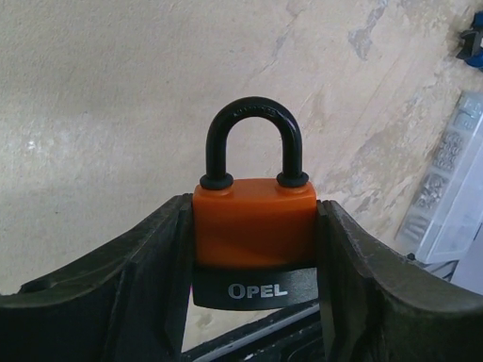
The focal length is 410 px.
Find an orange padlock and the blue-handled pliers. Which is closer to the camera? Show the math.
Orange padlock: at (253, 274), depth ≈ 13.2 cm
Blue-handled pliers: at (478, 57), depth ≈ 41.2 cm
Depths: 13.2 < 41.2
Closer to the camera: orange padlock
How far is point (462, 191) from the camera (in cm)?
45.3
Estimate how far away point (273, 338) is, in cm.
37.7
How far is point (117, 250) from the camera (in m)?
0.091
